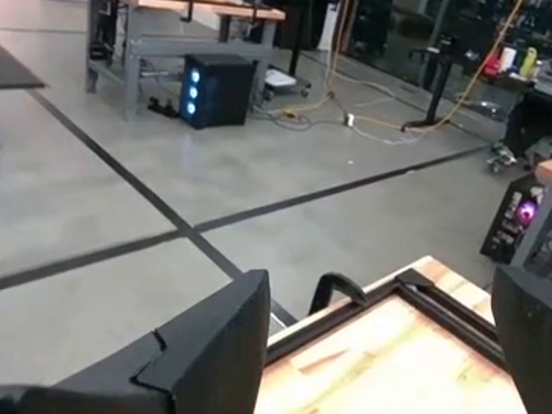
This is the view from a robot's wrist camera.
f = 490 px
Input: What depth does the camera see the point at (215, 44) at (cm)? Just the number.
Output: 388.4
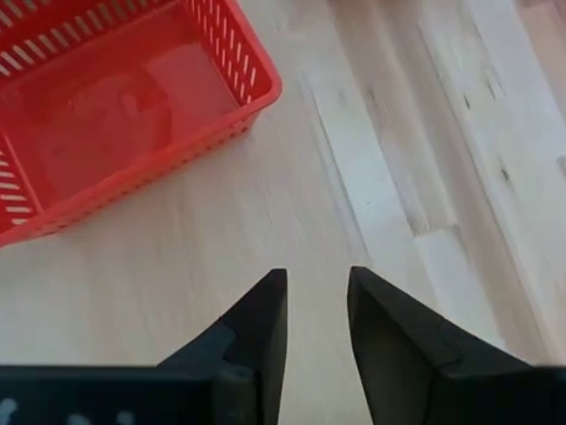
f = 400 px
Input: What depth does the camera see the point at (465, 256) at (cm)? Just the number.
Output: 36.5
